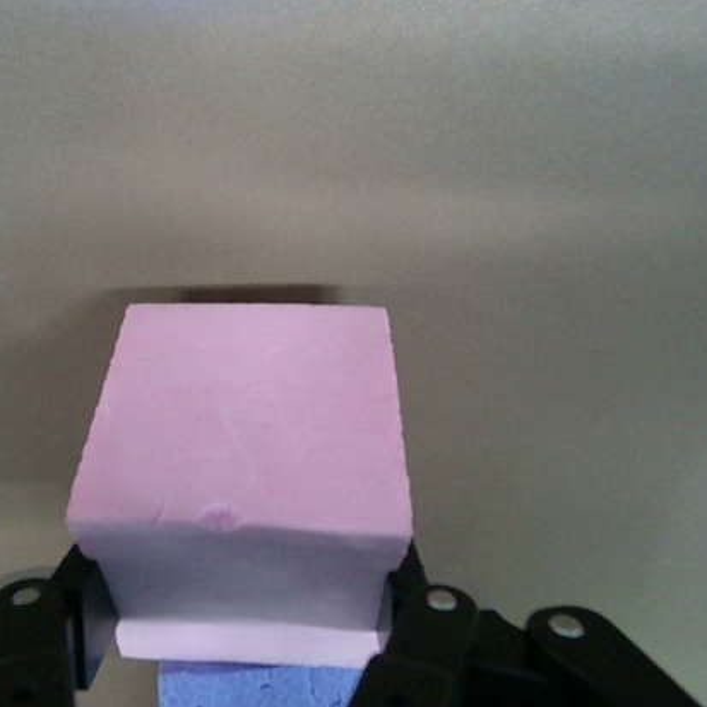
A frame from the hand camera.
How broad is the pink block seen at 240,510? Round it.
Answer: 6 cm
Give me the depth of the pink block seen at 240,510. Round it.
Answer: 12 cm
